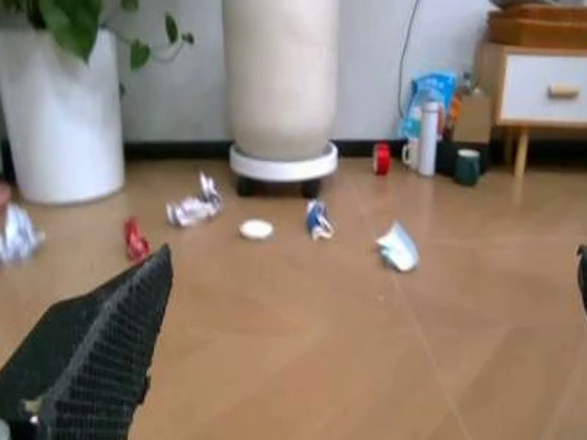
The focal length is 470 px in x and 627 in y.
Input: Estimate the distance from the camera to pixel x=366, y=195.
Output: 6 feet
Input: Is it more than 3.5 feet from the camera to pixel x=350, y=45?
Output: Yes
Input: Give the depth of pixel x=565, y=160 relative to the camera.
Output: 7 feet
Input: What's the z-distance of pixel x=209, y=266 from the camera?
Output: 4 feet
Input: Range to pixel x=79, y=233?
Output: 5 feet
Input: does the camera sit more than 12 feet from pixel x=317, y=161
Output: No
